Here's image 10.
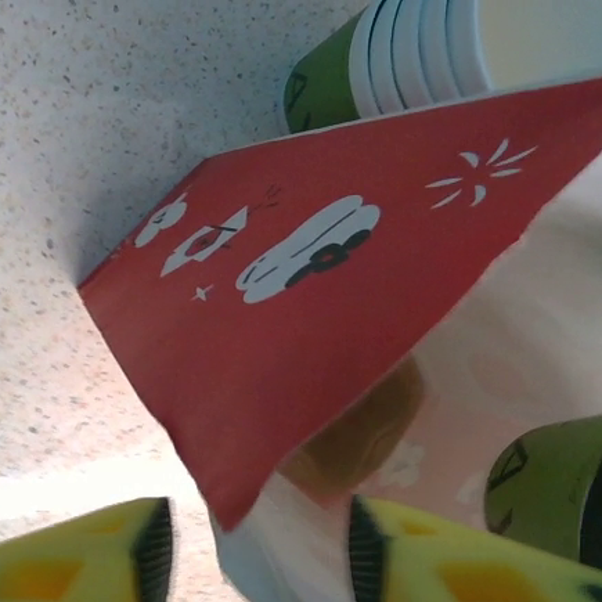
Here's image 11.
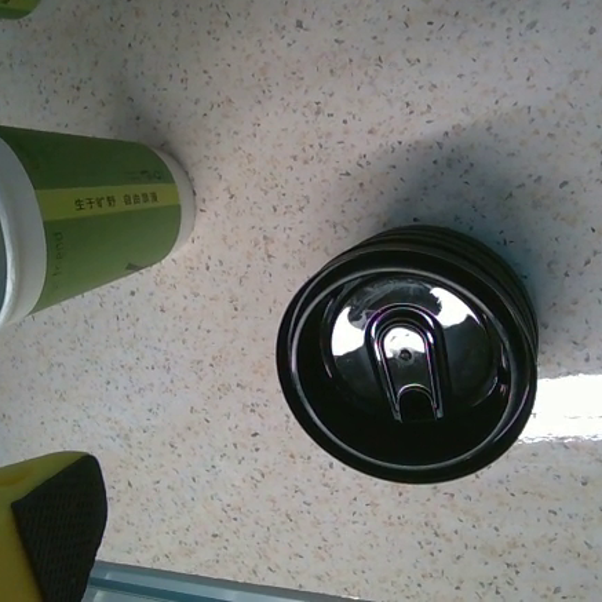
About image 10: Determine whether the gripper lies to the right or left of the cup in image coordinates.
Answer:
left
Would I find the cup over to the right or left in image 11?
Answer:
left
